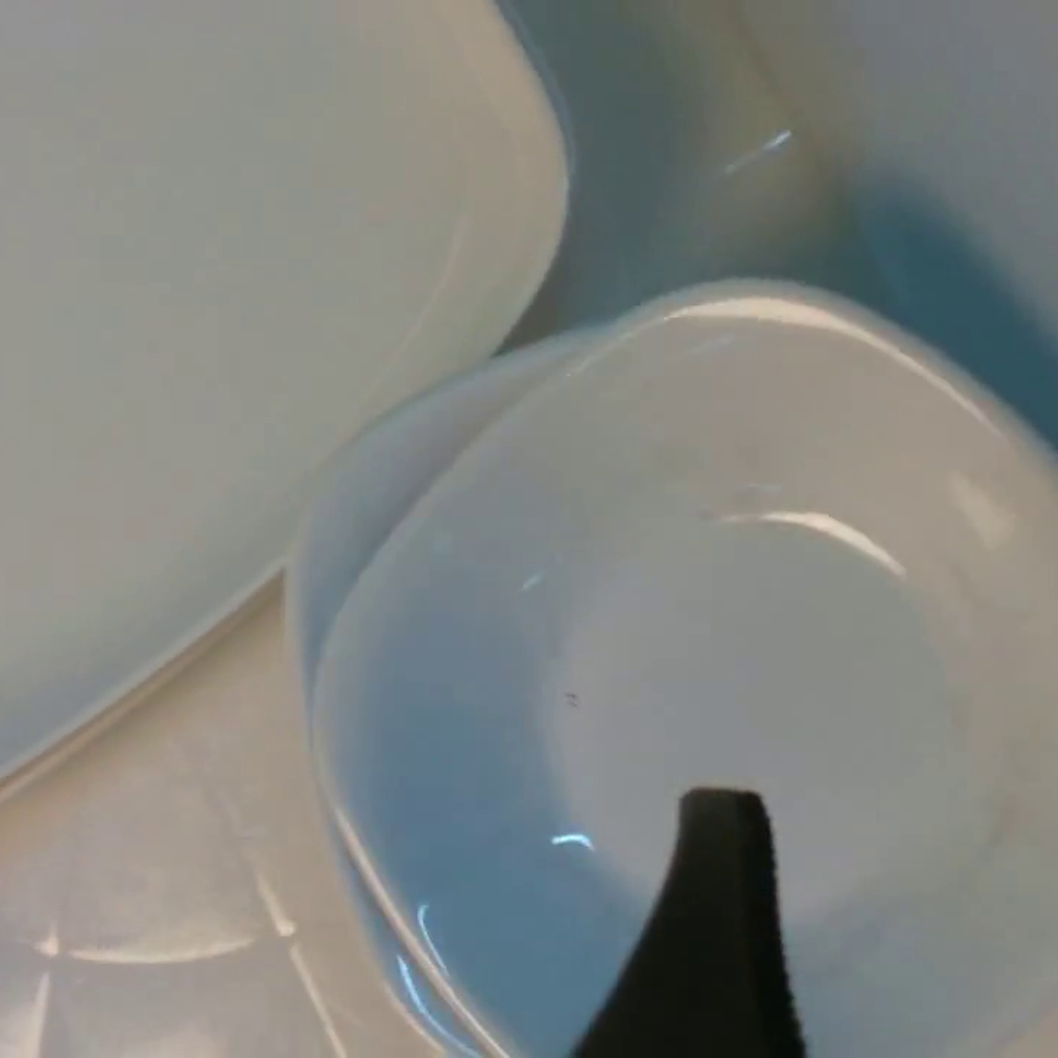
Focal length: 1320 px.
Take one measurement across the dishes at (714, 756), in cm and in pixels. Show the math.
True size ≈ 12.5 cm
Endpoints: (460, 1001), (1041, 442)
Size in pixels = √((1041 - 460)² + (1001 - 442)²) = 806 px
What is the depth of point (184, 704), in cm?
28.4
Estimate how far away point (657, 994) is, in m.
0.08
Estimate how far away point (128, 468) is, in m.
0.27
